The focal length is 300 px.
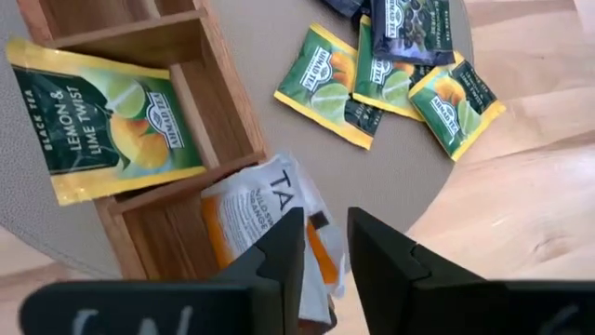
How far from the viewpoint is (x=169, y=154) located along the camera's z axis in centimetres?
15.1

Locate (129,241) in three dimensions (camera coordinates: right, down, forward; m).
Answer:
(-0.073, 0.030, 0.128)

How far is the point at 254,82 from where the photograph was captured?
0.20 meters

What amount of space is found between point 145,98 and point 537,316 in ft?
0.55

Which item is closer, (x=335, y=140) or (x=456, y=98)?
(x=335, y=140)

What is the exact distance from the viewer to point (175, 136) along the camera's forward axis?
159 millimetres

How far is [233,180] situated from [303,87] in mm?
98

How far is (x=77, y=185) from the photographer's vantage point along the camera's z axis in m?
0.11

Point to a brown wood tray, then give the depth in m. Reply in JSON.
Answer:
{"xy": [177, 56], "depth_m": 0.168}

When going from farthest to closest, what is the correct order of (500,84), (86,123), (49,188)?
(500,84) → (49,188) → (86,123)

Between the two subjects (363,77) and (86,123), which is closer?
(86,123)

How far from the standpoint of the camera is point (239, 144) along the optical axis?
0.542ft

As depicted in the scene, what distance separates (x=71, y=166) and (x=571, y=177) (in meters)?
0.37

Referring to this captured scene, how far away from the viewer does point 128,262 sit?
0.411 ft

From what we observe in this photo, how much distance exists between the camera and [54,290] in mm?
34

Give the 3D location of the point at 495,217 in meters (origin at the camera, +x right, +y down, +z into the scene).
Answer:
(0.158, 0.038, 0.240)

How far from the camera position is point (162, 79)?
0.17 metres

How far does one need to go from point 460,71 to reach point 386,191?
0.403ft
